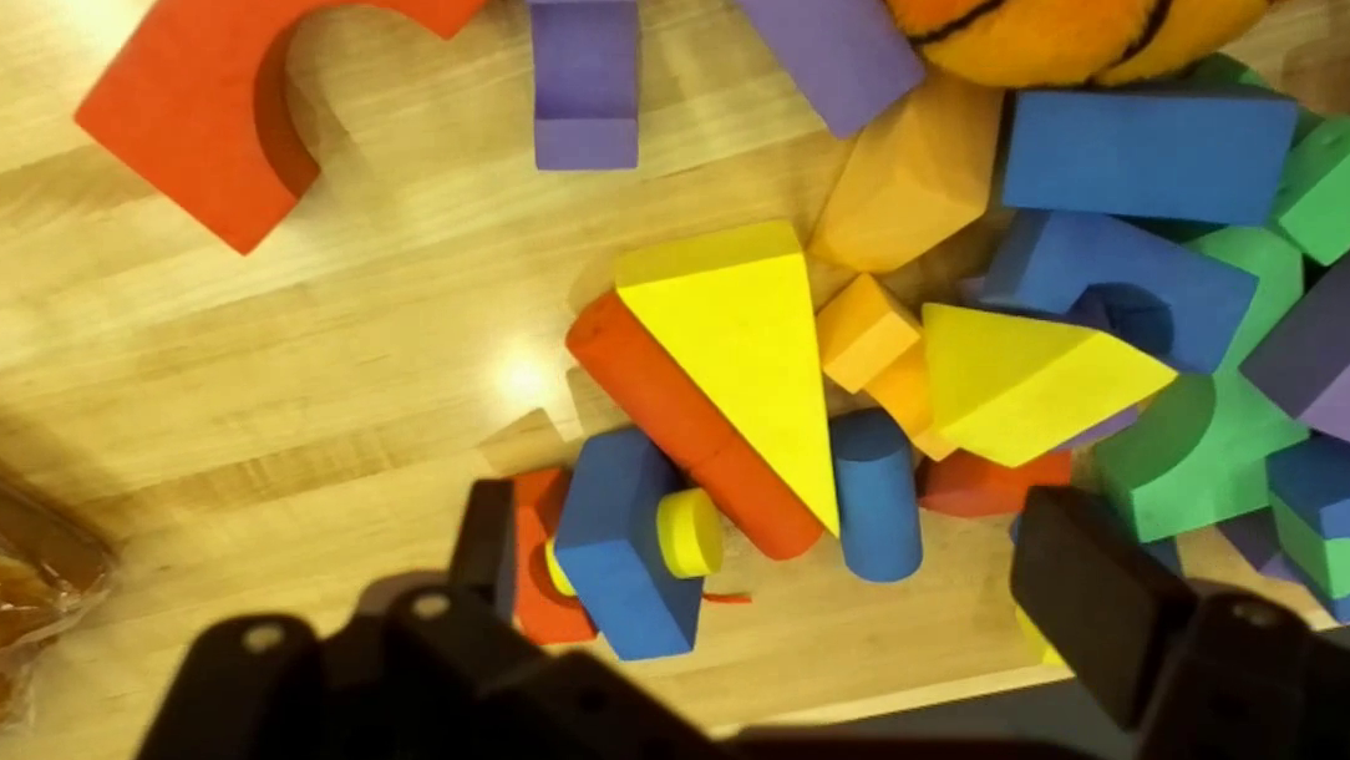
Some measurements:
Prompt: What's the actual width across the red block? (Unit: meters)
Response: 0.031 metres.

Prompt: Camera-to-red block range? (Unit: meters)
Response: 0.397 metres.

